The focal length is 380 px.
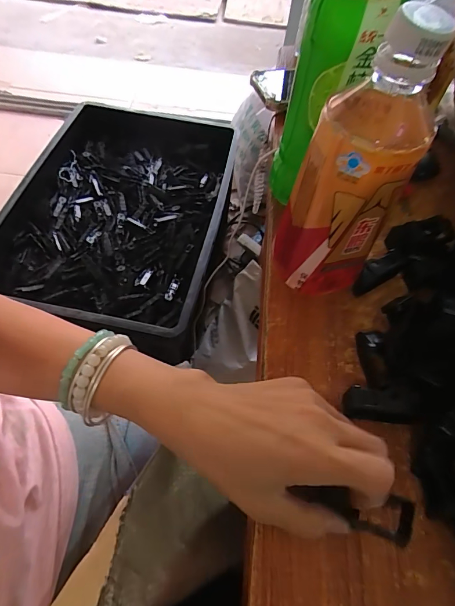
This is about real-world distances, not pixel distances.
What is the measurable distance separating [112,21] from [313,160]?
210.5cm

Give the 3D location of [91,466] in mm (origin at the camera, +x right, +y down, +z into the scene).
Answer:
(-121, 146, 330)

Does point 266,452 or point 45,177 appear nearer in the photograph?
point 266,452

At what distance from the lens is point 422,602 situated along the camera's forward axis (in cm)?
21.3

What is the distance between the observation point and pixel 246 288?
2.709 feet

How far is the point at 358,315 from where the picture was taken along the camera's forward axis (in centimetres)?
31.4

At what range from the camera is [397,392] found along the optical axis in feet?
0.840

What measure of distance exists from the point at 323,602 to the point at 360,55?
0.330 m

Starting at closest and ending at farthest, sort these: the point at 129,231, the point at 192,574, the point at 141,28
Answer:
the point at 192,574
the point at 129,231
the point at 141,28

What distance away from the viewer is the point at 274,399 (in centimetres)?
20.8

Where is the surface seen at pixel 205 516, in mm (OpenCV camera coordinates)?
(-20, 192, 335)

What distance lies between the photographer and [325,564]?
218 millimetres

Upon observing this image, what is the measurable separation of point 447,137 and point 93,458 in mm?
515

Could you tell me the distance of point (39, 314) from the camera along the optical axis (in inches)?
10.77

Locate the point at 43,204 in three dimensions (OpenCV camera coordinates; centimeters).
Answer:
(-40.7, -21.8, 81.9)

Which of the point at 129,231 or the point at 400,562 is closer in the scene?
the point at 400,562

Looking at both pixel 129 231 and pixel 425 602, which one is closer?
pixel 425 602

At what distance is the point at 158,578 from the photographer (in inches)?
11.34

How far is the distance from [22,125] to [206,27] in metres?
1.107

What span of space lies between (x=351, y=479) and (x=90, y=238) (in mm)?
697

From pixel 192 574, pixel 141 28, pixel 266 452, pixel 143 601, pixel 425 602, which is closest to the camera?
pixel 266 452

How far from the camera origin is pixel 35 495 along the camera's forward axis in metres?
0.295

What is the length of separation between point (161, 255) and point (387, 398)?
57.8 centimetres
